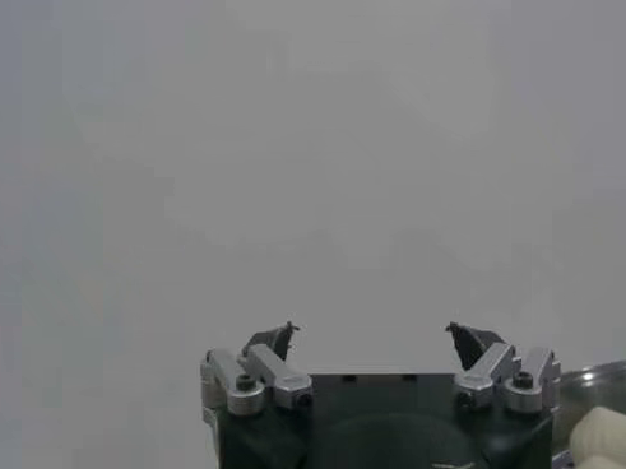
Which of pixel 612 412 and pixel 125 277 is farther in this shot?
pixel 125 277

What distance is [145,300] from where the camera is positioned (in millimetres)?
616

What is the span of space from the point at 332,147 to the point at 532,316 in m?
0.40

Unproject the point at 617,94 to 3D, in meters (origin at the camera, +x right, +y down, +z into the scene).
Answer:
(0.470, -0.216, 0.610)

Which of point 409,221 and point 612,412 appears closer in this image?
point 612,412

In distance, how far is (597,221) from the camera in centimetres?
60.7

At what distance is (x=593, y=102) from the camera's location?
612 millimetres

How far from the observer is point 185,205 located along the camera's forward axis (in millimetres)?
619

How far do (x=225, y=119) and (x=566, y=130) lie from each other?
51.5cm

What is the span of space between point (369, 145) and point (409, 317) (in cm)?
26.4

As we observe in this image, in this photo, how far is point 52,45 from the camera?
2.012 ft

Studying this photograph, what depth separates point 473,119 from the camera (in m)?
0.62

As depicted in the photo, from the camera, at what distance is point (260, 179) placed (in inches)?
24.45

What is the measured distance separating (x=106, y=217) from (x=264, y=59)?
12.54 inches

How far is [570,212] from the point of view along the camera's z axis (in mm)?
611

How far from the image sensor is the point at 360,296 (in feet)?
2.03

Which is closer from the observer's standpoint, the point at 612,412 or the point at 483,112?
the point at 612,412

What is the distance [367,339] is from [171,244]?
0.32m

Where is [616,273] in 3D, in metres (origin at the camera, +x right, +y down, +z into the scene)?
(0.469, 0.060, 0.608)

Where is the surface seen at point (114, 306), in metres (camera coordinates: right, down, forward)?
(-0.279, 0.102, 0.615)

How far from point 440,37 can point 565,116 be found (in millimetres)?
227
